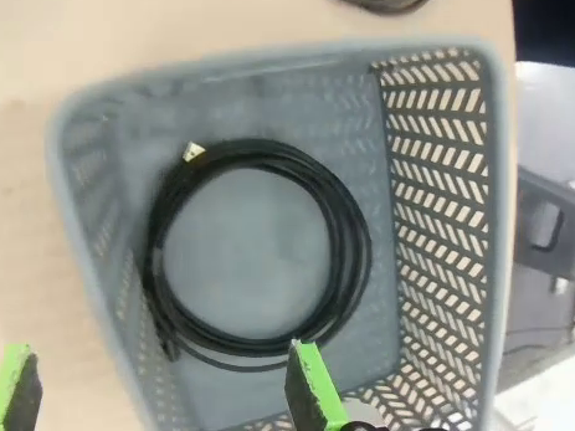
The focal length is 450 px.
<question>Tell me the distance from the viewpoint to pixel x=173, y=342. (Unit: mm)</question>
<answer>334 millimetres</answer>
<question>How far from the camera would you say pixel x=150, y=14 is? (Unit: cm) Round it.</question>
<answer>30 centimetres</answer>
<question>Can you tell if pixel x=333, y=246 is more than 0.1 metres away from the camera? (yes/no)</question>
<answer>yes</answer>
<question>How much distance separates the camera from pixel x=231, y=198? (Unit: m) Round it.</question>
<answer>0.32 metres</answer>
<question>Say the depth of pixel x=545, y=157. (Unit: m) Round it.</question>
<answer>1.27 metres</answer>
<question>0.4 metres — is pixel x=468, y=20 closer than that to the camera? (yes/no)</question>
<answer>yes</answer>
